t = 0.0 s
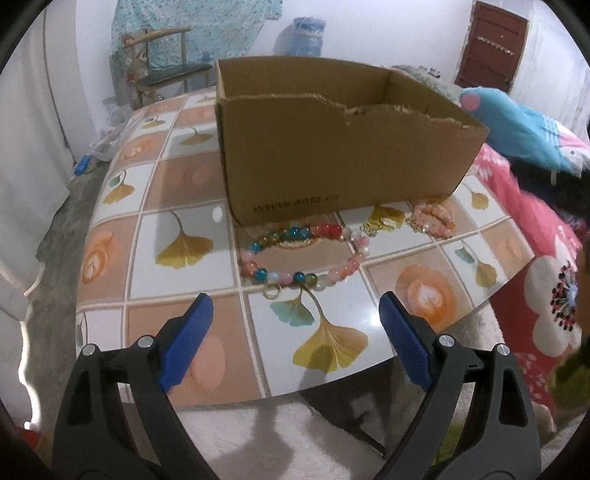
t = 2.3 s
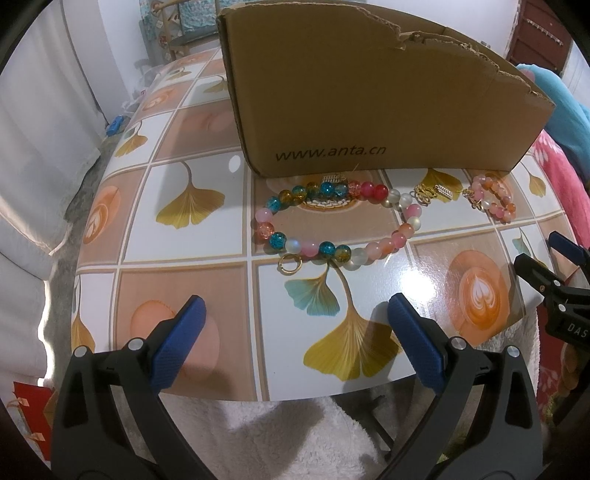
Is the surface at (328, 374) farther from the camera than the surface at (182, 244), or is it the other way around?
surface at (182, 244)
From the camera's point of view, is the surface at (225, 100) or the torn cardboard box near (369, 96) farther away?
surface at (225, 100)
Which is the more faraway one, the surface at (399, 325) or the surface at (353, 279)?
surface at (353, 279)
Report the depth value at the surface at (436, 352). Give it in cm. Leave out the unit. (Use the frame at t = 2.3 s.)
6.0
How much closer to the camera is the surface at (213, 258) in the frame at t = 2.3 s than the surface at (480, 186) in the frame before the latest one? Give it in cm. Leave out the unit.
15.1
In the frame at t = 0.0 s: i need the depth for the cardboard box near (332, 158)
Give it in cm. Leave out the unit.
15.9
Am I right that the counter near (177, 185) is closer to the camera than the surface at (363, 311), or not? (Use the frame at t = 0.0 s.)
No
